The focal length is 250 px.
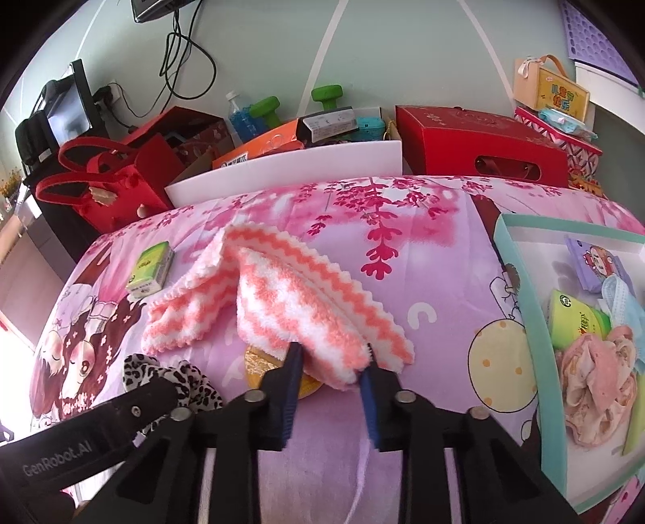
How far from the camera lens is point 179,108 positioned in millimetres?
359

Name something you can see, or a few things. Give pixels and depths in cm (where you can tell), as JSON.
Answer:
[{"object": "white board", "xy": [282, 169], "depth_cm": 32.7}, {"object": "red felt bag", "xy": [105, 181]}, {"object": "pink-and-white zigzag towel", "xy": [282, 298], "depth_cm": 12.7}, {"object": "green tissue pack", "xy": [149, 268], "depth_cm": 21.9}, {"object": "pink cloth", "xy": [597, 387]}, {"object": "teal-rimmed box", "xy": [528, 321], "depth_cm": 12.6}]

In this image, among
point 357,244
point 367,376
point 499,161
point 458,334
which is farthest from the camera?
point 499,161

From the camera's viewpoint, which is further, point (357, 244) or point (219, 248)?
point (357, 244)

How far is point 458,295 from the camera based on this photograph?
6.43 inches

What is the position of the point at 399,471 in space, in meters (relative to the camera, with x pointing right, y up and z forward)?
(0.038, -0.097, 0.097)

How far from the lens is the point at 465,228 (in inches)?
8.09

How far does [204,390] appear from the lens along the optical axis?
13.0cm

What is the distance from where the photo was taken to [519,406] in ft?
0.33

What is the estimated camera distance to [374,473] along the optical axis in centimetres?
9.9

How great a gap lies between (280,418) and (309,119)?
14.05 inches

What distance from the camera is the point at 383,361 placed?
0.14m

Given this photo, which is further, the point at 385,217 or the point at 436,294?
the point at 385,217

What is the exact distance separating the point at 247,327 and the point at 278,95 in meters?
0.61

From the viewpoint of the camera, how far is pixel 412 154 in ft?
1.34

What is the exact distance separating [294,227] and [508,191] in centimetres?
26.7

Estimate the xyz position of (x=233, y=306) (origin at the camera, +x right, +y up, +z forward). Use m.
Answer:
(-0.076, -0.018, 0.191)

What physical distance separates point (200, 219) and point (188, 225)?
20mm
